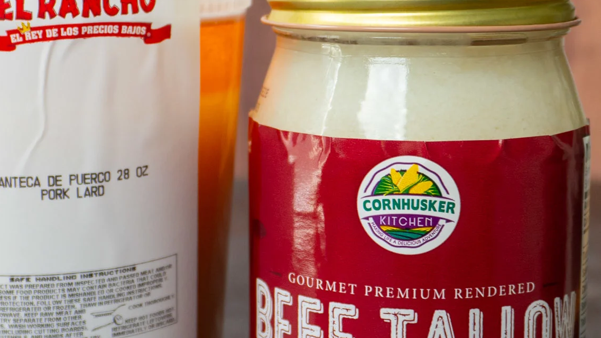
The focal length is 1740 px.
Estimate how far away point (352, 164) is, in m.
0.403
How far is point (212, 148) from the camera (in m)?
0.469
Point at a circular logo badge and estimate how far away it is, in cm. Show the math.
Position in the image: (408, 204)
Edges: (359, 196), (460, 214)
Apparent span = √((460 - 359)² + (214 - 196)²) = 103 px
Actual span ≈ 2.4 cm
Depth = focal length · actual span / apparent span = 1740 · 2.4 / 103 = 40.5 cm
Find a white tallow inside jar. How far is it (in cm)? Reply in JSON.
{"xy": [419, 111], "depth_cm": 40.0}
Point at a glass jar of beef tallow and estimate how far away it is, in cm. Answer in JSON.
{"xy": [421, 241], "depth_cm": 40.3}
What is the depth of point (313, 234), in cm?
41.5
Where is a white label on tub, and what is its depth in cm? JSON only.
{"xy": [72, 211], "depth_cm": 43.3}
